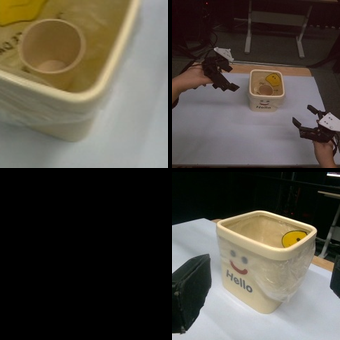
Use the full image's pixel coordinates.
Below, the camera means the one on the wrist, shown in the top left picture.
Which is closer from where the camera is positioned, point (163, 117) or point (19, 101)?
point (19, 101)

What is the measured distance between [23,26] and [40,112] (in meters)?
0.14

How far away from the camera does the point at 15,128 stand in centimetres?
36.7

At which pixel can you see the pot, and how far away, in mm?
(63, 108), 242 mm

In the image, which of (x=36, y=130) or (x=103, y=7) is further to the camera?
(x=36, y=130)

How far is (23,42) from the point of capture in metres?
0.34

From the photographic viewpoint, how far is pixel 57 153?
0.35 meters

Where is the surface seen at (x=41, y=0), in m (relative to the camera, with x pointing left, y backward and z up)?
(0.051, -0.347, 0.100)

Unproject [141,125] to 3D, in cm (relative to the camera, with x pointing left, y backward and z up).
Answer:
(-7.8, -37.5, -5.6)

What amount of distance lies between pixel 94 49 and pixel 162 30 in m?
0.13

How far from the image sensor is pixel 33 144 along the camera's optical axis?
358 millimetres

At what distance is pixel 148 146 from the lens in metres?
0.36

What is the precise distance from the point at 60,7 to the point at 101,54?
0.264 ft

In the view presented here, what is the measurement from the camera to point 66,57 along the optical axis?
390mm

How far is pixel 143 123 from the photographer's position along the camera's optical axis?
37.6cm

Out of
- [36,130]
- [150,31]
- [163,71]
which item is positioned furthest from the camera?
[150,31]

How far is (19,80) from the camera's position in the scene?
233 mm
